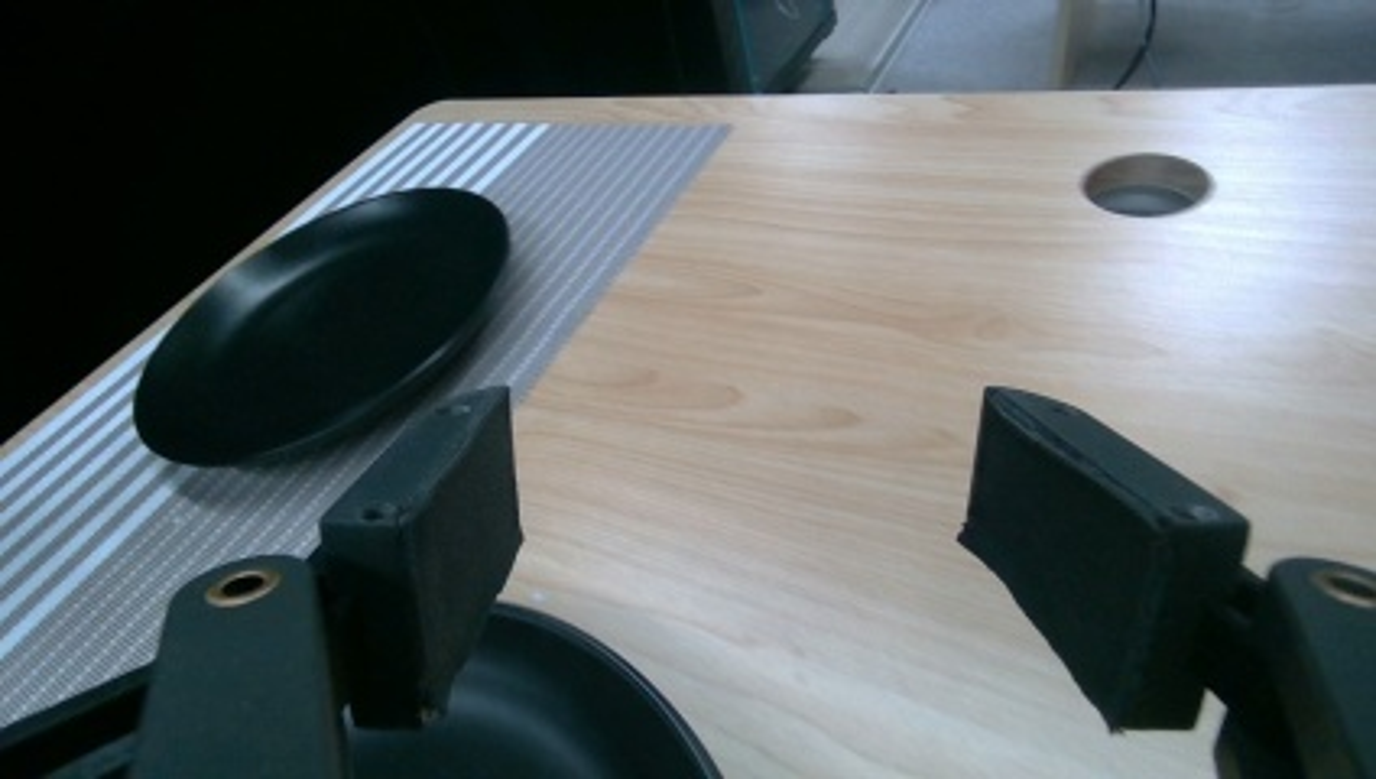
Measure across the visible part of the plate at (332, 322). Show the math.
True size: about 20.8 cm
Opposite edges: (143, 442), (501, 219)
Size in pixels = sqrt((501 - 143)^2 + (442 - 219)^2) = 422 px
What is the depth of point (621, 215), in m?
0.408
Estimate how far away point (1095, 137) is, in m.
0.347
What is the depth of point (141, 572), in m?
0.311
